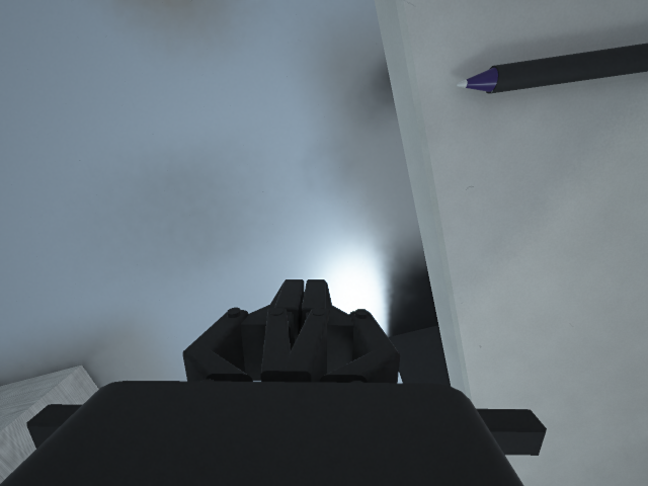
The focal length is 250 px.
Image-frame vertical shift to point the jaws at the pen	up
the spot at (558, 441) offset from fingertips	14.9 cm to the right; 9.4 cm down; 0.5 cm forward
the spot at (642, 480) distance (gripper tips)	24.6 cm
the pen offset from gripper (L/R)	9.0 cm to the right
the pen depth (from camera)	8.7 cm
